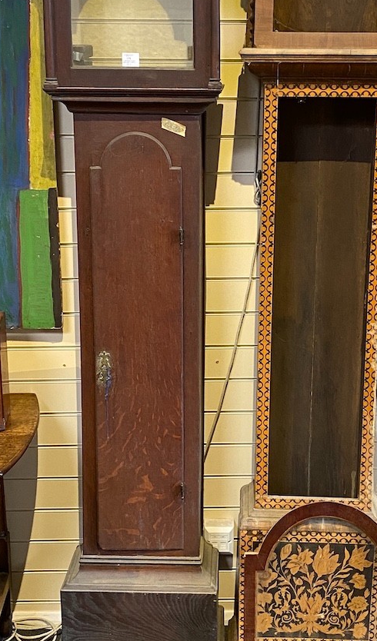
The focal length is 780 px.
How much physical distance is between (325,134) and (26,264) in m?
0.92

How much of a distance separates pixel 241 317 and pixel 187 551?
2.19 feet

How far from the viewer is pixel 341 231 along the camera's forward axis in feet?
6.87

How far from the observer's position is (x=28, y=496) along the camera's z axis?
7.99 feet

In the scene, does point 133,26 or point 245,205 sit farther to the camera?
point 245,205

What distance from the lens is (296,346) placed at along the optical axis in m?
2.20

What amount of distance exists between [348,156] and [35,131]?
87cm

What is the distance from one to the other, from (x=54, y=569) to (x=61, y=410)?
1.66 ft

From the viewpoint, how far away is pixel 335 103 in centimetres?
202

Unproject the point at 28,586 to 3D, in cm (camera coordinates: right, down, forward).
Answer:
(-49, 82, 248)

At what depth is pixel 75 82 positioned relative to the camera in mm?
1854

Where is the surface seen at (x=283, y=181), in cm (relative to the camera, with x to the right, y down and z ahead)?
(26, -38, 209)

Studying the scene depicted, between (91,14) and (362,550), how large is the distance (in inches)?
60.7

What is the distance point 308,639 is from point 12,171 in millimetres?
1514

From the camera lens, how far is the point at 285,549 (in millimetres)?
2104

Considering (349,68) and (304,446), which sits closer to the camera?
(349,68)

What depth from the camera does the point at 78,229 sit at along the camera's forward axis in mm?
1988

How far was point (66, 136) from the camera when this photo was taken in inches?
85.6

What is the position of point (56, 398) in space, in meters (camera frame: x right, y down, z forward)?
(-0.39, 0.23, 2.37)

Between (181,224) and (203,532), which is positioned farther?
(203,532)

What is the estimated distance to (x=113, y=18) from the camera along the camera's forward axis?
73.8 inches
